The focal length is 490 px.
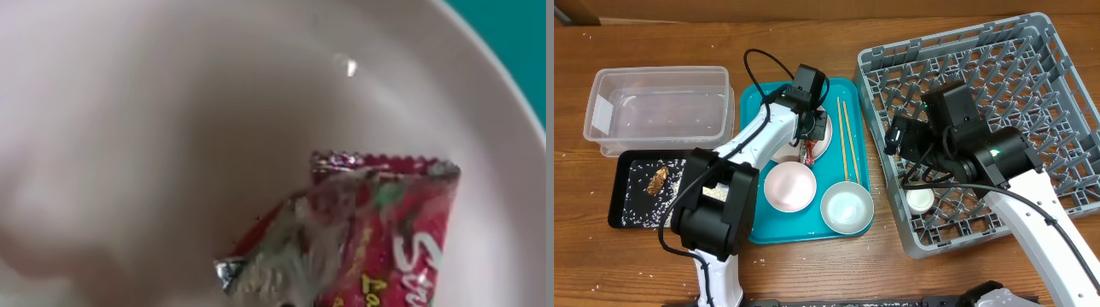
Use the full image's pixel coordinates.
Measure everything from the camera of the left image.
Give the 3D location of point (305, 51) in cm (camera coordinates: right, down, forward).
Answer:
(0.7, -2.2, 10.6)

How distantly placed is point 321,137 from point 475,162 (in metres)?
0.035

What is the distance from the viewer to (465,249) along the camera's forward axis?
10.8 centimetres

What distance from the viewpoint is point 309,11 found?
0.104 meters

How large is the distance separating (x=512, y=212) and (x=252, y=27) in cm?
6.9

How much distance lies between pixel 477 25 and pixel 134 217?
3.51 inches

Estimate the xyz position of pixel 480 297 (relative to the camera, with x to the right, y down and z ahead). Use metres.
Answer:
(0.048, 0.033, 0.109)

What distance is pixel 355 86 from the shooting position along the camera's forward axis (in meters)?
0.106

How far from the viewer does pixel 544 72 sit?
0.353 feet

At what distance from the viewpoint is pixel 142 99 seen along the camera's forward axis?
4.33 inches

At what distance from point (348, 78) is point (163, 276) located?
6.1 centimetres

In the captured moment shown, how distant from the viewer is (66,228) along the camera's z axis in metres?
0.114

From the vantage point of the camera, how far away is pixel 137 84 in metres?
0.109

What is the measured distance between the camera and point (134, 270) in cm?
11.4
